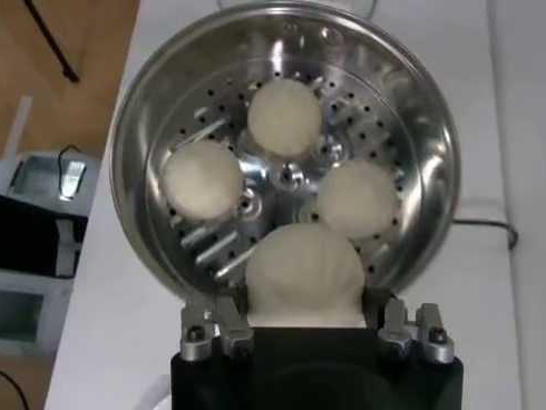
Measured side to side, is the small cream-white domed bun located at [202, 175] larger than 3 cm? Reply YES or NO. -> YES
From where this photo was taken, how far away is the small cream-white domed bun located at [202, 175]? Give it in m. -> 0.330 m
